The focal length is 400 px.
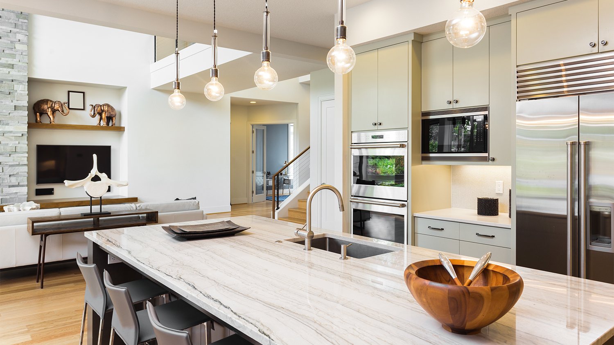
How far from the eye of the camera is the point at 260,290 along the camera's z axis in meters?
1.46

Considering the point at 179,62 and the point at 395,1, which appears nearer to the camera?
the point at 395,1

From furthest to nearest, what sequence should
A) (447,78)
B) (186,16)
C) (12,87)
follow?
(12,87) → (186,16) → (447,78)

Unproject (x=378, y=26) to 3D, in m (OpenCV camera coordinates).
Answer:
(0.71, -1.44, 3.95)

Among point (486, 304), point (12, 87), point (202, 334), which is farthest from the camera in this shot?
point (12, 87)

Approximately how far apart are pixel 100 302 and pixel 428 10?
3.33 m

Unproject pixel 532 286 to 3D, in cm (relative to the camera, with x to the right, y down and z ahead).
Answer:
(84, 42, 148)

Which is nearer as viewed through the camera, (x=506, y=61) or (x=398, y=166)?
(x=506, y=61)

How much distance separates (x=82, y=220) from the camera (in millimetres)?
4844

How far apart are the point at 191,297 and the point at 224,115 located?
28.5 ft

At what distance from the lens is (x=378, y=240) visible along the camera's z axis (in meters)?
2.32

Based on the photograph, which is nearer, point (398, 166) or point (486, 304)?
point (486, 304)

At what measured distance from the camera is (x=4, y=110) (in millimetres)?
6734

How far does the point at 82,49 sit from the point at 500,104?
7496mm

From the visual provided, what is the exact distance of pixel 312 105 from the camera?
6.98m

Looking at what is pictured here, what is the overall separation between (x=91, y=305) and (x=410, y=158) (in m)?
2.79

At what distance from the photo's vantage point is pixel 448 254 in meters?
1.94

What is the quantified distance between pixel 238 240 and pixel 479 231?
2.03m

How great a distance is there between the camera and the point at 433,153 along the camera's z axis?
3787 millimetres

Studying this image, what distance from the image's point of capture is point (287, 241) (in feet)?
7.77

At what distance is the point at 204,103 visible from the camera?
9.41m

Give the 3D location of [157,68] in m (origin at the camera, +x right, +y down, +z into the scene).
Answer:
(-3.06, -2.14, 8.21)

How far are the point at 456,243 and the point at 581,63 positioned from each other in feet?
5.39
